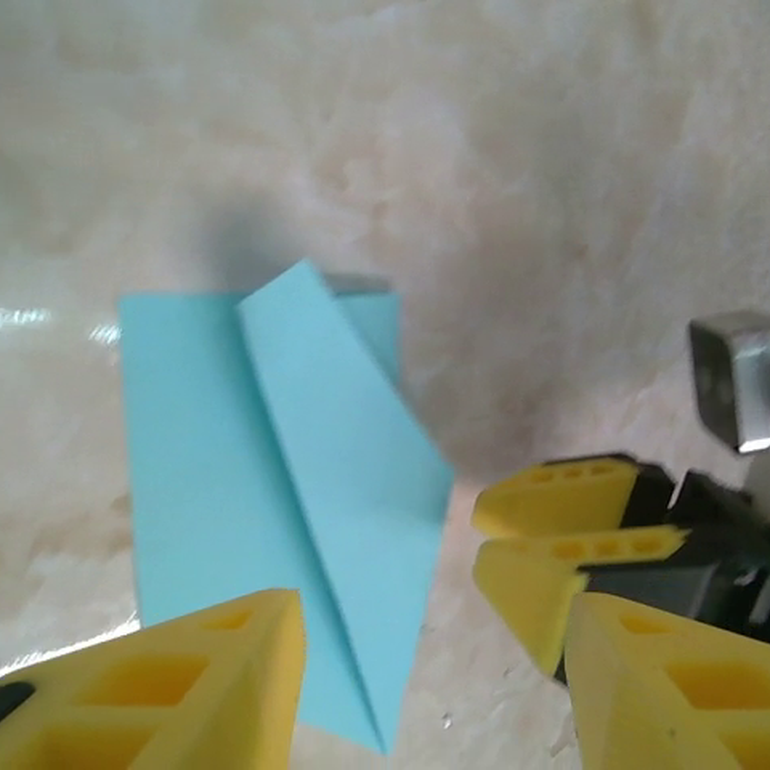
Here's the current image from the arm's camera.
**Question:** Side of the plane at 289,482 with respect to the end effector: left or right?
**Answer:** left

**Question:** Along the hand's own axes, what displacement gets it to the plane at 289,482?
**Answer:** left: 1.9 inches; down: 1.8 inches; forward: 4.0 inches

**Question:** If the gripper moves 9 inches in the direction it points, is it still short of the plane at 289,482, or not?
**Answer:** no

